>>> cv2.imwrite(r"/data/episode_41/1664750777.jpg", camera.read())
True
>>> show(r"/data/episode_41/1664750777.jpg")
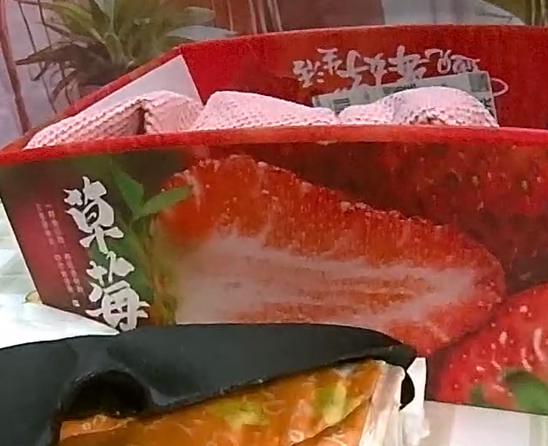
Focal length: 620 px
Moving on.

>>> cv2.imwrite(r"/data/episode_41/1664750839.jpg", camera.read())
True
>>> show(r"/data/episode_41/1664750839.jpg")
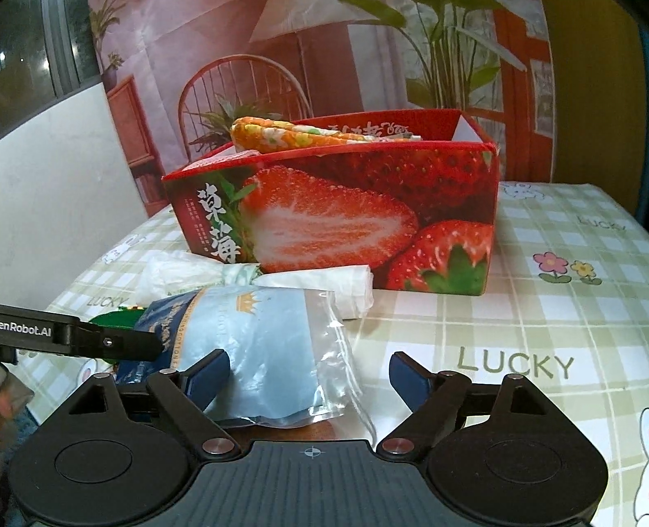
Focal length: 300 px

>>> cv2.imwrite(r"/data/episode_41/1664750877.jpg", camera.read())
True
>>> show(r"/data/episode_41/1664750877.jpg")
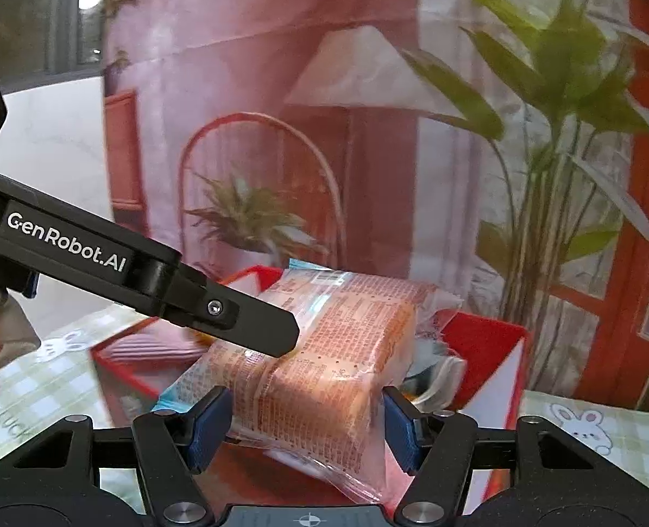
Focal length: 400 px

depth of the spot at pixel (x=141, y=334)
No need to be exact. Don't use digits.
thirty-one centimetres

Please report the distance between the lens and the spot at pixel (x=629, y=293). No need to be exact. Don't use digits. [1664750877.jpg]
forty-one centimetres

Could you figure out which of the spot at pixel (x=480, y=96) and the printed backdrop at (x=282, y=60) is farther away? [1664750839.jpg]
the printed backdrop at (x=282, y=60)

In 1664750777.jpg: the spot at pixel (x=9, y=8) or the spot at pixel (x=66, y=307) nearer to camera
the spot at pixel (x=66, y=307)

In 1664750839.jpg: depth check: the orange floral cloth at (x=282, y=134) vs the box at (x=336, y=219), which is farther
the orange floral cloth

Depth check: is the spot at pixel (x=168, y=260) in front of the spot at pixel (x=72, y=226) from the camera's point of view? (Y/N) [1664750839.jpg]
Y

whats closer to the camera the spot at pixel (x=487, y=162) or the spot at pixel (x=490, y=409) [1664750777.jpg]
the spot at pixel (x=487, y=162)

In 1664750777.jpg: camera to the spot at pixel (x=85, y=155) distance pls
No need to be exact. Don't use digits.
twenty-nine centimetres

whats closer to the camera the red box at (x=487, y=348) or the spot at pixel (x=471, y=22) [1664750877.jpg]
the red box at (x=487, y=348)

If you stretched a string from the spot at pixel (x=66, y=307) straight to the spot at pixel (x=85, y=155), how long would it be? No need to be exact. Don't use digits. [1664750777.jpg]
ten centimetres

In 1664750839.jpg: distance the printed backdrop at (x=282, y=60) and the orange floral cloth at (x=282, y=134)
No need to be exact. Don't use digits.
forty-two centimetres

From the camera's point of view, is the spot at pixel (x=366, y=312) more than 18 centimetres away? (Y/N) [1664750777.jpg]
Y

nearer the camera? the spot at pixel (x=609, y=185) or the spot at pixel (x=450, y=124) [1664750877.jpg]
the spot at pixel (x=609, y=185)

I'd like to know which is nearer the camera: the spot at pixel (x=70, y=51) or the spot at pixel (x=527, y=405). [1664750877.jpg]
the spot at pixel (x=527, y=405)

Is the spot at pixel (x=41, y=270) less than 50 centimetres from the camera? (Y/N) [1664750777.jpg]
Y

